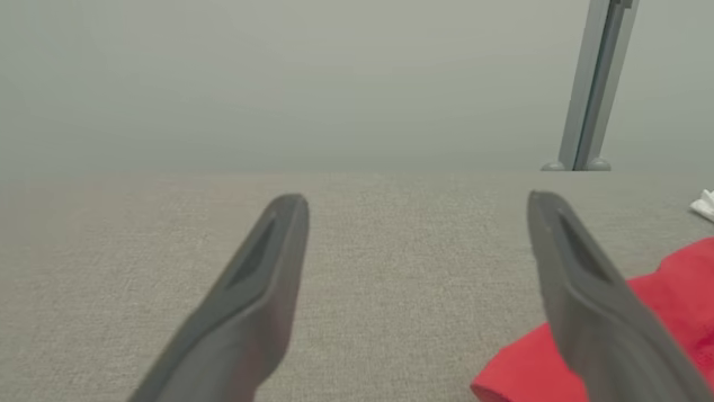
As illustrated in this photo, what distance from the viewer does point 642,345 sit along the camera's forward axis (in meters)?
0.067

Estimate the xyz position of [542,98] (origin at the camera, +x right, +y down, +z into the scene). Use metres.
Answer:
(0.261, -0.144, 0.748)

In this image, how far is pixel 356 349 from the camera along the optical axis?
11.51 inches

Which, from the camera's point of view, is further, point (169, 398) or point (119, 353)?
point (119, 353)

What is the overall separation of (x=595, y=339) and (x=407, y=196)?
373mm

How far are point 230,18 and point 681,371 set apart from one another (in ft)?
2.252

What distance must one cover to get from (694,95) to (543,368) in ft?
2.329

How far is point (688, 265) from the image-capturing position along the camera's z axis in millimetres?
287

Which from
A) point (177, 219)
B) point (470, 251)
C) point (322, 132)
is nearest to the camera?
point (470, 251)

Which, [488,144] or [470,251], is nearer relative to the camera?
[470,251]

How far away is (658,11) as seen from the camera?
698 millimetres

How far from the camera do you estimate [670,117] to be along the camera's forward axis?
0.777 metres

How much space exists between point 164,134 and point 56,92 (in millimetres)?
131

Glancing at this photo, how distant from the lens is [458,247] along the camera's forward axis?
0.371 metres

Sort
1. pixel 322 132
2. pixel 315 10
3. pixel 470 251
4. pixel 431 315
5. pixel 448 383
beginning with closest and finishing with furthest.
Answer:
pixel 448 383 < pixel 431 315 < pixel 470 251 < pixel 315 10 < pixel 322 132

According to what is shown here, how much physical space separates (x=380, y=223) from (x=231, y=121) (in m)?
0.400

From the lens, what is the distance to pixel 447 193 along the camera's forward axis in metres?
0.448

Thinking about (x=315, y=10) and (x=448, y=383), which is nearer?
(x=448, y=383)

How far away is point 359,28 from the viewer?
2.264 feet

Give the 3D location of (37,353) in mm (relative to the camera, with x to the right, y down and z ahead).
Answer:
(-159, 76, 300)

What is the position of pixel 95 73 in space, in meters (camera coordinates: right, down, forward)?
(-0.315, -0.155, 0.703)

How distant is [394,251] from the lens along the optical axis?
0.371 m

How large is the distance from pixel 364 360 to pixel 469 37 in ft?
1.735
